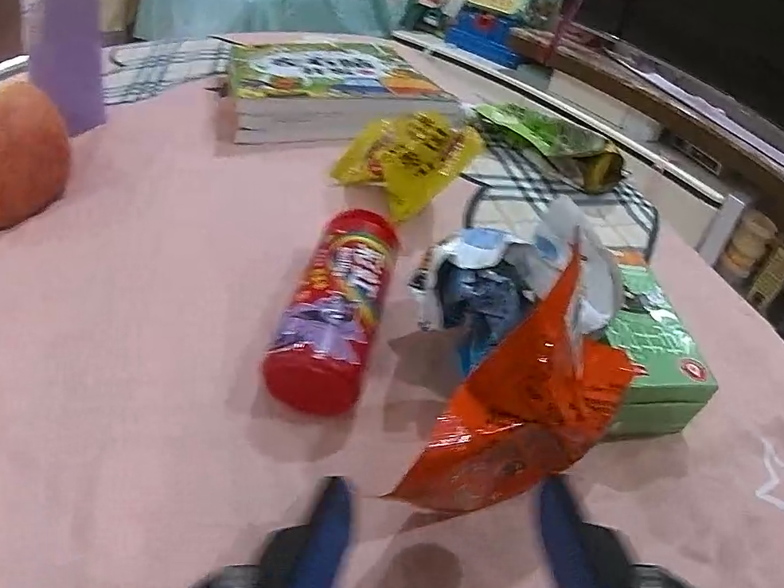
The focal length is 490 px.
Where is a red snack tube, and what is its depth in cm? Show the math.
Position in the image: (337, 309)
Edges: (292, 298), (380, 323)
Apparent size = √((380 − 292)² + (323 − 298)²) = 91 px
Real size ≈ 3.2 cm
Distance from the camera = focal length × real size ÷ apparent size = 490 × 3.2 ÷ 91 = 17.2 cm
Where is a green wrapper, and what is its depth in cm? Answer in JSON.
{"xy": [544, 134], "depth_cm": 32.7}
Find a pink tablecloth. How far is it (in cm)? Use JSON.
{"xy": [67, 397], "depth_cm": 13.8}
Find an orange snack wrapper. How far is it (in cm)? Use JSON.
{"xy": [520, 413], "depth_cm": 11.8}
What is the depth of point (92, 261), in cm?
18.5
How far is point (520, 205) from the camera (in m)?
0.288
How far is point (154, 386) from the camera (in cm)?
15.2
